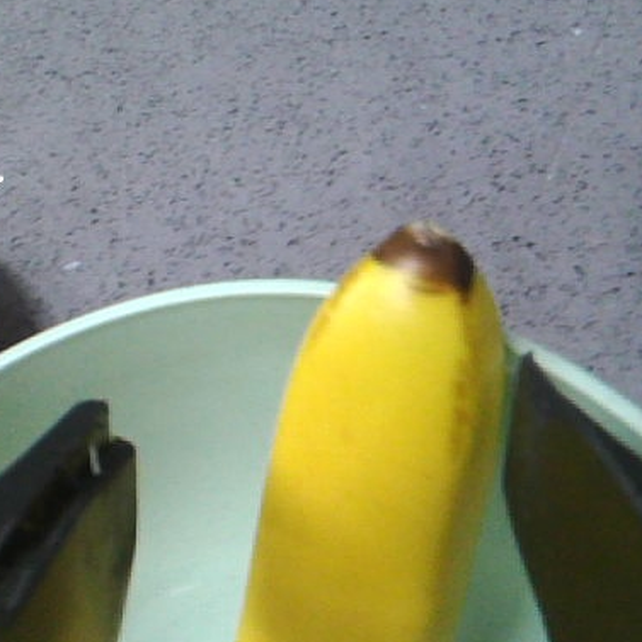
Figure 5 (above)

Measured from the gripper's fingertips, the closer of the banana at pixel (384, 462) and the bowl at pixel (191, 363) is the banana.
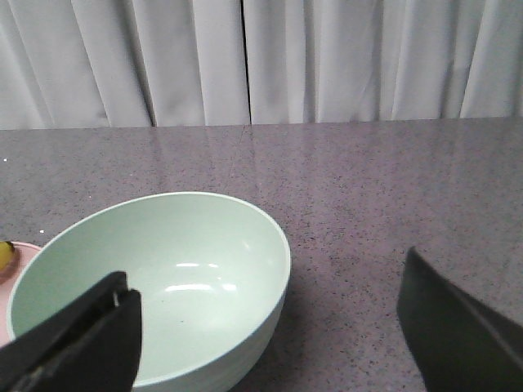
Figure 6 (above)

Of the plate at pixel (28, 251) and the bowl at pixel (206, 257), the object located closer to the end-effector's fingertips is the bowl.
